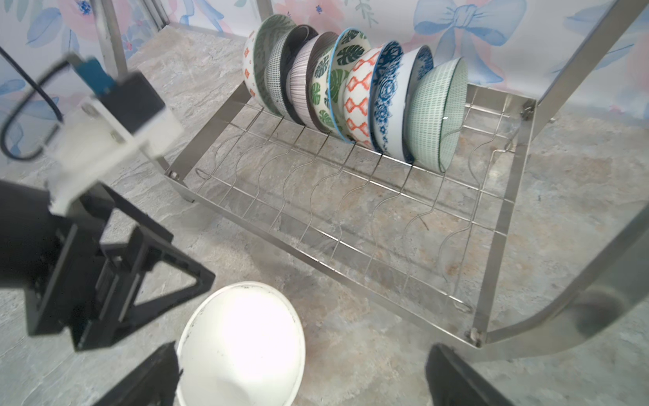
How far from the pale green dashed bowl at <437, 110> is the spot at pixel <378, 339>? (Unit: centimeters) 22.2 centimeters.
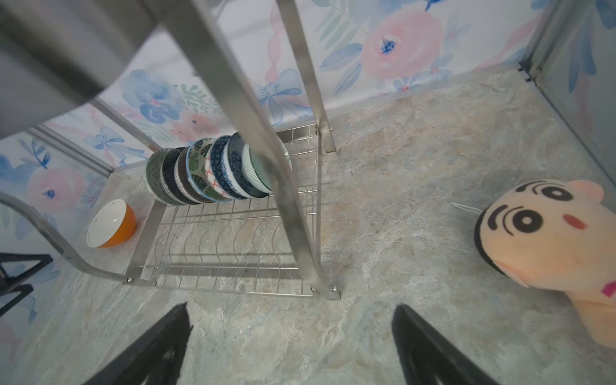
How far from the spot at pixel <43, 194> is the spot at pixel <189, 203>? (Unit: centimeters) 56.6 centimeters.
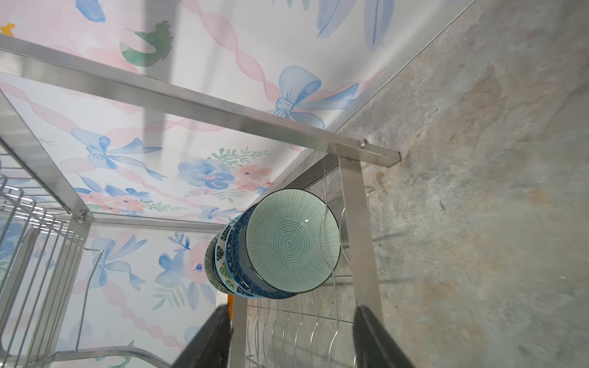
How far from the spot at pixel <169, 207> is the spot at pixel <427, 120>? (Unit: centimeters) 77.6 centimeters.
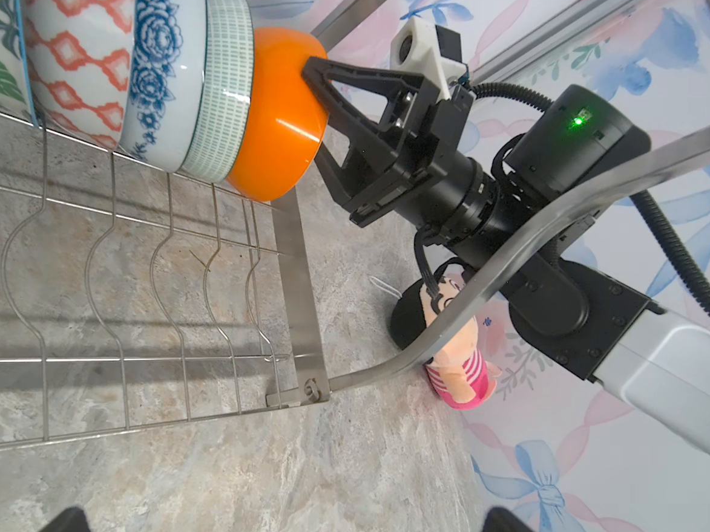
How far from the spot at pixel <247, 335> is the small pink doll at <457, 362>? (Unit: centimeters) 28.0 centimeters.
